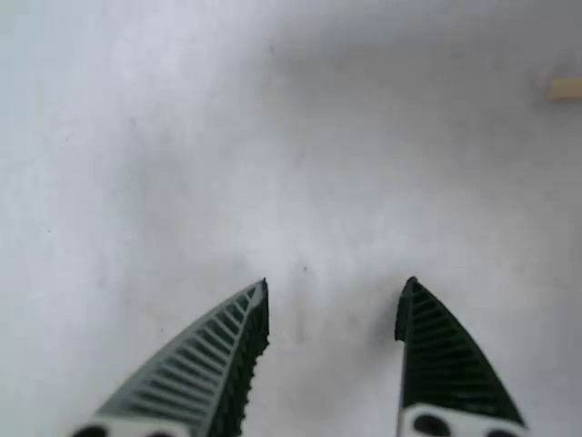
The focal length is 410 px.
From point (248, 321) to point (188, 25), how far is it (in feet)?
0.47

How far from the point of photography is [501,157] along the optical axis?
0.14m

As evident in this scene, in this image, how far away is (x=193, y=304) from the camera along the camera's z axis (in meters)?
0.17

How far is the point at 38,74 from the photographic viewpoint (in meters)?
0.22

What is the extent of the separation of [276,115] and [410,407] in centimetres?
12.2

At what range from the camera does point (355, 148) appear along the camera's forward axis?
0.15 metres

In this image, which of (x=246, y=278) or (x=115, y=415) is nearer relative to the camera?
(x=115, y=415)

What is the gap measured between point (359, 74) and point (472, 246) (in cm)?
7.6

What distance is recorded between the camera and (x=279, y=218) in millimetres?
163

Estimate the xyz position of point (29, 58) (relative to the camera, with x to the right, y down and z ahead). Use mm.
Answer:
(-139, -84, 218)

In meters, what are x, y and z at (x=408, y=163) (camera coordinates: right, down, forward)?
(0.043, -0.020, 0.148)

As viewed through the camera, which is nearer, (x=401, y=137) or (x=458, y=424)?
(x=458, y=424)

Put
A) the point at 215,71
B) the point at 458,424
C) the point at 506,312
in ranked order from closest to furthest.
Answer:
the point at 458,424 < the point at 506,312 < the point at 215,71

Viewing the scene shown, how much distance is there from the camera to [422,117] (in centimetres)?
14.8

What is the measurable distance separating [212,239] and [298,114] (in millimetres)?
63

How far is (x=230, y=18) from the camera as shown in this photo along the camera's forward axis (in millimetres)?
180

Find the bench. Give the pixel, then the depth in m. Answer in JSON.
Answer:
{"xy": [274, 136], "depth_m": 0.167}

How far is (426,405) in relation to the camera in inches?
3.06
